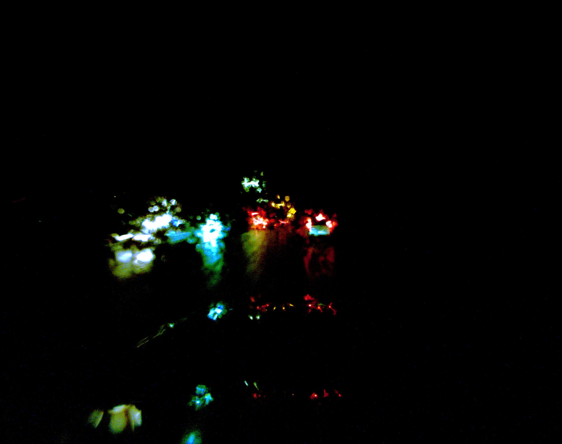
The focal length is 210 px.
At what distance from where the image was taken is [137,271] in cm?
688

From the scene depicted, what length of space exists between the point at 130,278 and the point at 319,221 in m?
10.9

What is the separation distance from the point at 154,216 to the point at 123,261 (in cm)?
1564

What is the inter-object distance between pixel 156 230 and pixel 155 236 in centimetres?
52

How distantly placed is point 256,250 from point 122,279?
5.99m

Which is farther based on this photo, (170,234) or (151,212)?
(151,212)

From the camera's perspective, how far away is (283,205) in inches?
2541

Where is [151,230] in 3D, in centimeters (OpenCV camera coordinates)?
(-933, 71, 1475)

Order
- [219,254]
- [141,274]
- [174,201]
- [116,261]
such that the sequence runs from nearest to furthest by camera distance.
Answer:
1. [141,274]
2. [116,261]
3. [219,254]
4. [174,201]

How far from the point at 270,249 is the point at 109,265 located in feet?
22.2

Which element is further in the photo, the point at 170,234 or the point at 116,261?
the point at 170,234

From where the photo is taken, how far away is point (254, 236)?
54287 mm

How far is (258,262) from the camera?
7.76 meters

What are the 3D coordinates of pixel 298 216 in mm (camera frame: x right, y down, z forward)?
(901, -262, 14598)

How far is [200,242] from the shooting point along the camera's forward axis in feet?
52.4

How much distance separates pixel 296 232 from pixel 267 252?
4674 mm

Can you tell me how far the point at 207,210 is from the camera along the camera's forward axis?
21.1m

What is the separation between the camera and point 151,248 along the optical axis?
1438 centimetres

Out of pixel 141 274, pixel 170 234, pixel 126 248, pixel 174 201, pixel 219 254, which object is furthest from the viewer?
pixel 174 201

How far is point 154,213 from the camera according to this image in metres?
22.0

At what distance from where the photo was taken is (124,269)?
723 centimetres

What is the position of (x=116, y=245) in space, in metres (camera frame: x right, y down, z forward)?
(-12.07, 1.72, 15.03)

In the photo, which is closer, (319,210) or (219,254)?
(319,210)
